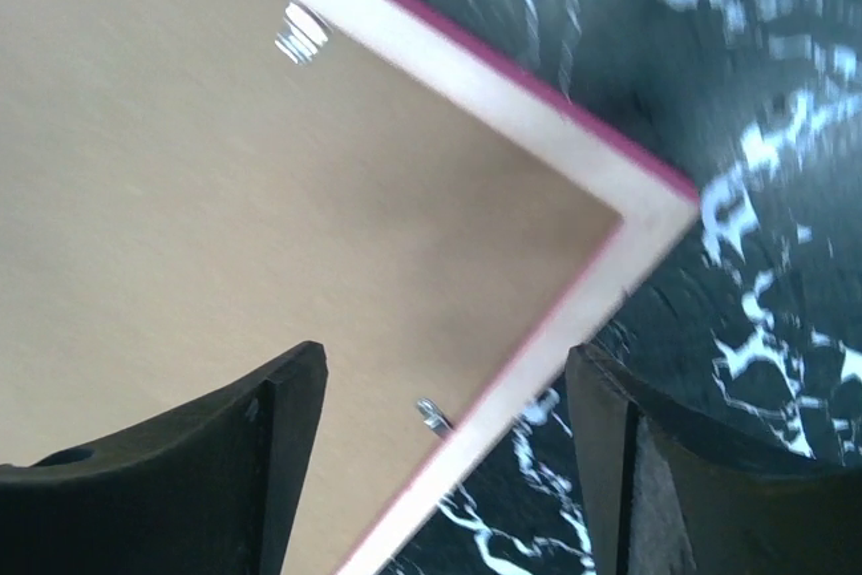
1. In this image, how far are the gripper's fingertips from the small metal clip at column 437, row 424 in centimetres? Round it.
about 9 centimetres
